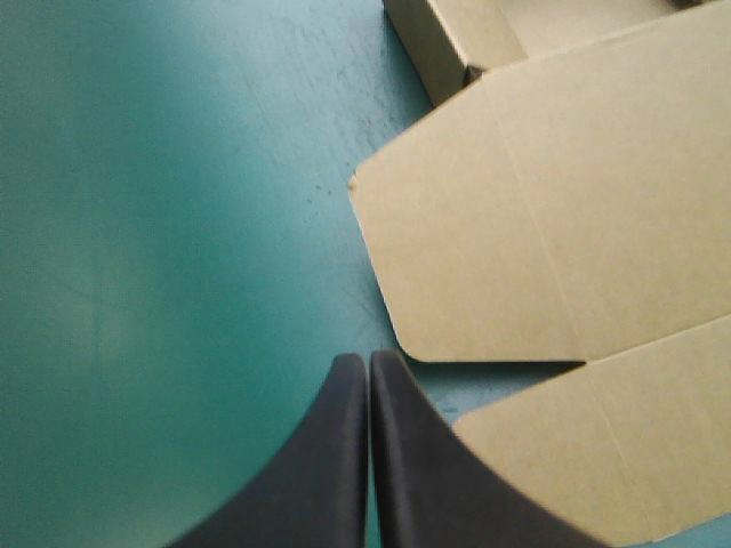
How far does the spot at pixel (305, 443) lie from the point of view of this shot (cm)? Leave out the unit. 8.2
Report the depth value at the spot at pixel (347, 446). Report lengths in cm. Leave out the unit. 8.1
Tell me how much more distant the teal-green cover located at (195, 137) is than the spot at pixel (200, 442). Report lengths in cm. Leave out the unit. 10.5
